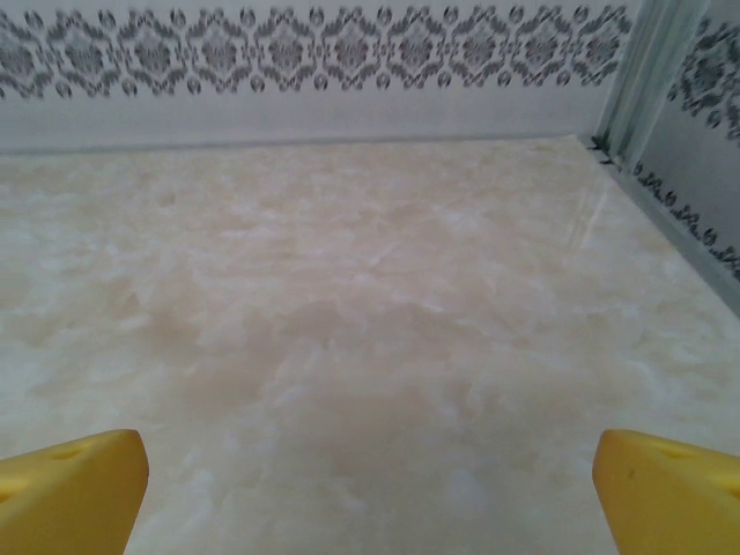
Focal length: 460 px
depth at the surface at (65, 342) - 10.0 inches.
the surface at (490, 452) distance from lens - 8.2 inches.
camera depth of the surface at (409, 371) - 9.5 inches.
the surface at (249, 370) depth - 9.5 inches.
